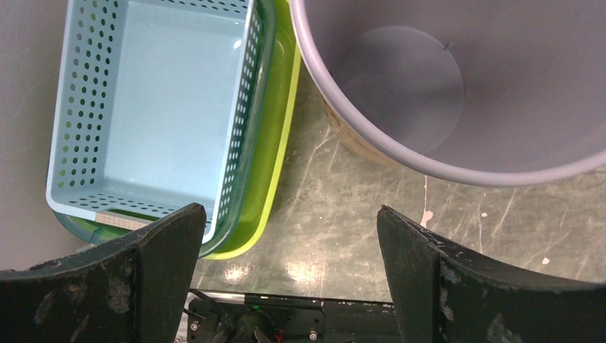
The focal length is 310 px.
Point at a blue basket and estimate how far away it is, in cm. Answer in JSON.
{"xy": [165, 60], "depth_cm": 42.1}
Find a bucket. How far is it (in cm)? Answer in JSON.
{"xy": [462, 82], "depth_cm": 44.2}
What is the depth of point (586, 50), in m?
0.235
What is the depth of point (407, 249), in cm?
10.6
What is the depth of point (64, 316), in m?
0.062
